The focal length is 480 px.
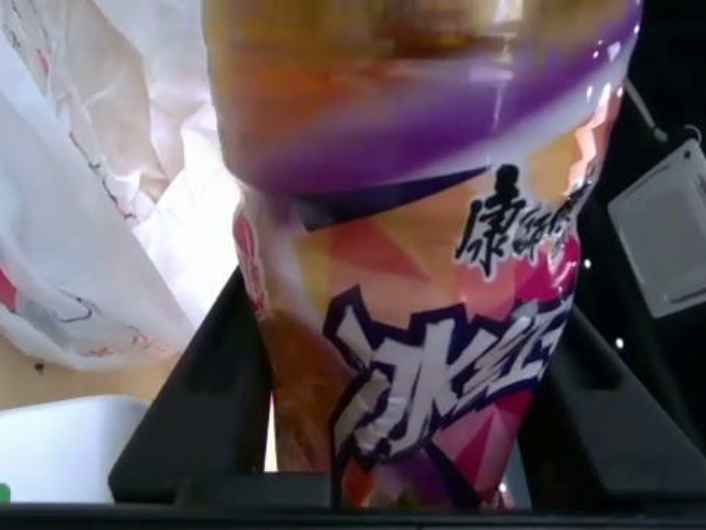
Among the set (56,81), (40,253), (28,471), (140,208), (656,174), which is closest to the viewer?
(28,471)

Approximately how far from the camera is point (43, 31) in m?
0.265

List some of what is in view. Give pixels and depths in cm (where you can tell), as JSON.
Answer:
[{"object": "bottle", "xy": [425, 221]}, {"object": "scanner", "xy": [13, 457], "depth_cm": 9.9}, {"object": "bag", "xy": [43, 221], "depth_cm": 14.8}]

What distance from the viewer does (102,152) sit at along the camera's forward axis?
32.0cm

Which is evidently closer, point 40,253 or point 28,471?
point 28,471

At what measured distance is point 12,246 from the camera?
140 millimetres

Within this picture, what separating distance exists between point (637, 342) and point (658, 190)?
98.4 cm

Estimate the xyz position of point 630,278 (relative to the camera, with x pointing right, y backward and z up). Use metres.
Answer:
(1.892, -3.311, -0.096)

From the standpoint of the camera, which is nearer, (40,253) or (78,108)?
(40,253)

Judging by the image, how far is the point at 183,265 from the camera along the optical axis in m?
0.329

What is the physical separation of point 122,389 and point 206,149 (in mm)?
213

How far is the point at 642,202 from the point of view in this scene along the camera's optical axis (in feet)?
10.142

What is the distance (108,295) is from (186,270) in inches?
5.93

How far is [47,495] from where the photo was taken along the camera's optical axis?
0.325ft

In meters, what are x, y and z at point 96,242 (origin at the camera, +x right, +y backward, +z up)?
(-0.090, -0.169, 0.008)

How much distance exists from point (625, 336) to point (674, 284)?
46.4 centimetres

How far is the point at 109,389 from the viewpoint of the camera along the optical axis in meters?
0.241

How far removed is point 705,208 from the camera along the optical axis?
2.725 meters
